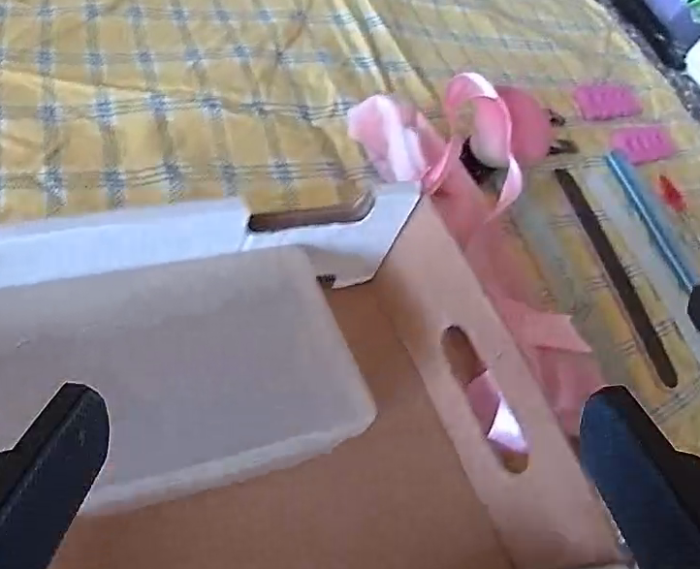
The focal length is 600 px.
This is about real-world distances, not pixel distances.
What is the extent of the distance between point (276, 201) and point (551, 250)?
6.91 inches

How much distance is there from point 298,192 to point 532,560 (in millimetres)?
209

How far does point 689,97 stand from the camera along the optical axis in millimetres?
633

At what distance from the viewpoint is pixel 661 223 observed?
41.4 cm

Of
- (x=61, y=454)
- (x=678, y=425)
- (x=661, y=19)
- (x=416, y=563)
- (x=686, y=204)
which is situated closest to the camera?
(x=61, y=454)

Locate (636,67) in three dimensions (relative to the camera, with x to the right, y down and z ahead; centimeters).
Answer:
(32.7, -23.8, 58.9)

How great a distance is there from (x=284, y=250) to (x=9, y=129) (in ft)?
0.52

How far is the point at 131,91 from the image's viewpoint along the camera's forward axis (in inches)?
11.53

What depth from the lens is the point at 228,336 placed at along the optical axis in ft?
0.67

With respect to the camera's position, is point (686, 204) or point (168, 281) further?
point (686, 204)

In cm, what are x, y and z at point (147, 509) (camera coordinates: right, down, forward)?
(-7.2, 8.2, 19.7)

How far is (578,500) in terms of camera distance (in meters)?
0.20

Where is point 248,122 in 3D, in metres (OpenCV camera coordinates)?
(-0.055, -0.087, 0.313)

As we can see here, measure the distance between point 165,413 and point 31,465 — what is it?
0.10 m

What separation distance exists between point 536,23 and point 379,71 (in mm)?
262

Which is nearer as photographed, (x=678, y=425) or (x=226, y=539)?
(x=226, y=539)

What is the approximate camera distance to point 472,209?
0.30m

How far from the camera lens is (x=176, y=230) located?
0.655 ft

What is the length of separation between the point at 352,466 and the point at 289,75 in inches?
9.31

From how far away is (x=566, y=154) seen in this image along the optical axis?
434 millimetres

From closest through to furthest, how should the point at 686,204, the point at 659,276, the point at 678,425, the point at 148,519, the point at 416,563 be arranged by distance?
the point at 148,519 < the point at 416,563 < the point at 678,425 < the point at 659,276 < the point at 686,204

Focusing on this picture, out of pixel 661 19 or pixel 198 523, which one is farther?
pixel 661 19

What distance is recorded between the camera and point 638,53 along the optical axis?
61.6 cm
